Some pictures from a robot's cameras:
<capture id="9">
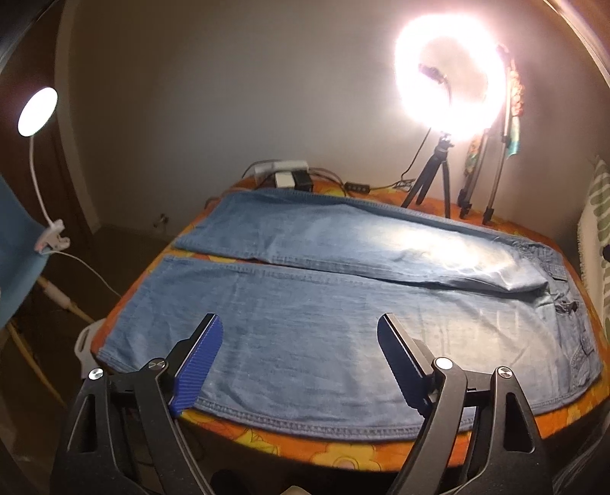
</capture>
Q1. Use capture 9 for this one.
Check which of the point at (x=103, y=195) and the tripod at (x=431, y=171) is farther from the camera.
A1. the point at (x=103, y=195)

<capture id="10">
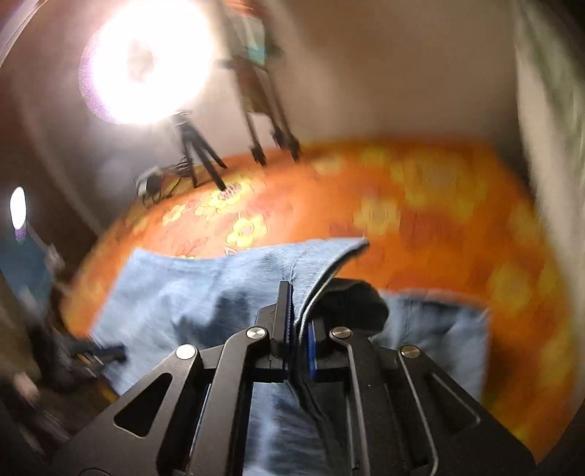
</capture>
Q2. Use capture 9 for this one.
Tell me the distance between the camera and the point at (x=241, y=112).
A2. 59.1 cm

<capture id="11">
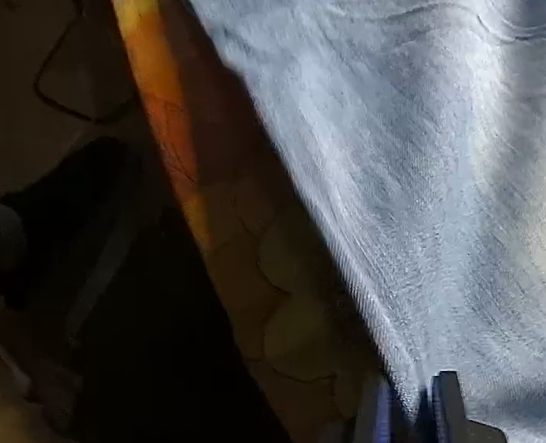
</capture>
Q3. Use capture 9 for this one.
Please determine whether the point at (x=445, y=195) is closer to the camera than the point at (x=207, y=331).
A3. no

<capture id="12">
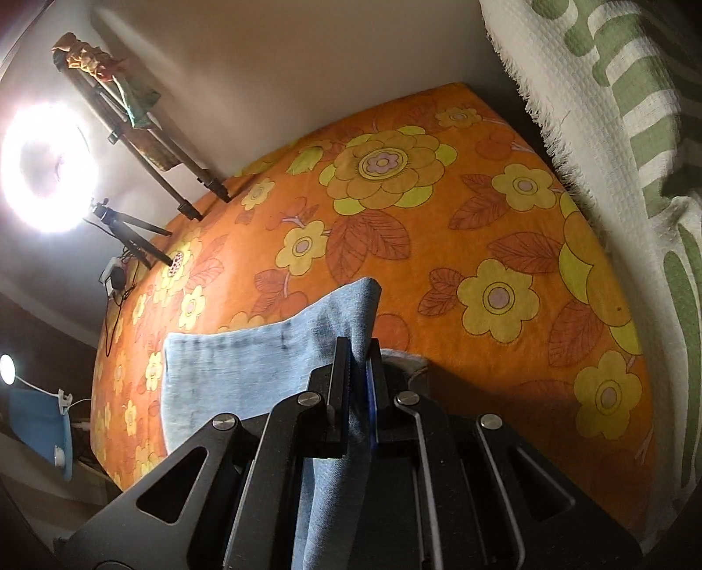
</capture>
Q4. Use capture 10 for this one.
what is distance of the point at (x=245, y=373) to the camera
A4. 6.0 cm

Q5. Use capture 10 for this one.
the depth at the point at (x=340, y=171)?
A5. 41.2 cm

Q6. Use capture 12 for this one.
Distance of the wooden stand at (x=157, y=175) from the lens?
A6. 36.9 cm

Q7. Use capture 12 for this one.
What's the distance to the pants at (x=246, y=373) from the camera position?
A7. 17.8 cm

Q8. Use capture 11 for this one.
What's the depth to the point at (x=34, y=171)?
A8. 68.7 cm

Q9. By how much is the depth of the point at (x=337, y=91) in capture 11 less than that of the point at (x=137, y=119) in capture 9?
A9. 47.5 cm

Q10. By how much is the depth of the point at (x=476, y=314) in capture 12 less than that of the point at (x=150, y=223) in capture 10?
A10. 32.4 cm

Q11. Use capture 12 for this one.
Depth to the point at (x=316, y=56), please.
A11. 31.3 cm

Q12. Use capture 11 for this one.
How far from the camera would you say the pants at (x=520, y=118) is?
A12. 17.2 cm

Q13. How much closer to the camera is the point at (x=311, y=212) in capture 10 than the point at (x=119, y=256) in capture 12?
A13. 27.4 cm

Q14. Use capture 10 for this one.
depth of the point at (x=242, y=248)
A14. 34.0 cm

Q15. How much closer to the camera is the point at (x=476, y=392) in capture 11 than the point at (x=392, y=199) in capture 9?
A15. 45.3 cm

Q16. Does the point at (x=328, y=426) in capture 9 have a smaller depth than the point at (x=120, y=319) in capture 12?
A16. yes

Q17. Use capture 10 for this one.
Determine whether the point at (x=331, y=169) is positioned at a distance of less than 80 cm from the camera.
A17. yes

